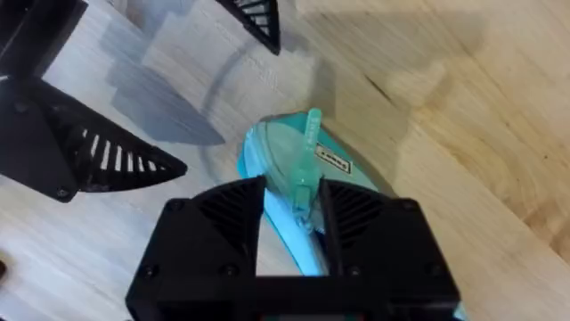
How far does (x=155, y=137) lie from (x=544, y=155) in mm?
333

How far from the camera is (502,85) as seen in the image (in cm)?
25.9

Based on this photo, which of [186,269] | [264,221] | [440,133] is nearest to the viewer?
[186,269]

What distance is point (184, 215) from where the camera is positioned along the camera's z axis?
13.9 cm

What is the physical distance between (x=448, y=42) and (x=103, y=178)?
0.258 meters

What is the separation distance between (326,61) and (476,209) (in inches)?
7.43

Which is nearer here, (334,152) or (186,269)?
(186,269)

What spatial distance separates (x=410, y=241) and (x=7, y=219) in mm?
379

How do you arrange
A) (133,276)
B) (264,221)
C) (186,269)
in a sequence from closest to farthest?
1. (186,269)
2. (264,221)
3. (133,276)

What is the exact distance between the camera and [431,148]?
0.277 metres

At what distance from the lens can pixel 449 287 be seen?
10.5 cm

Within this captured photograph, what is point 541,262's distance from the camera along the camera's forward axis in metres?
0.306

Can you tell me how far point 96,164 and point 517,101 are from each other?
0.306m

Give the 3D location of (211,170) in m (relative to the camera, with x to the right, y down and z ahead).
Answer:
(-0.070, 0.013, 0.293)

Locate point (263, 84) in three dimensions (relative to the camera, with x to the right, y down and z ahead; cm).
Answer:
(-2.1, -5.9, 26.7)

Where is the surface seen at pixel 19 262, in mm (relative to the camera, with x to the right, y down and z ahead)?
(-278, 110, 336)

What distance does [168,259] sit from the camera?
0.116 meters

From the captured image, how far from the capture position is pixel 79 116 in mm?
171

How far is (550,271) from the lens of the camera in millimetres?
309

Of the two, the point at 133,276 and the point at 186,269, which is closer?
the point at 186,269

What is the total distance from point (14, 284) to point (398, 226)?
412mm

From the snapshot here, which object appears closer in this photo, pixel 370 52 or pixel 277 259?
pixel 370 52

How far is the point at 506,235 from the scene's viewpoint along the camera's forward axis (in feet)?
0.981
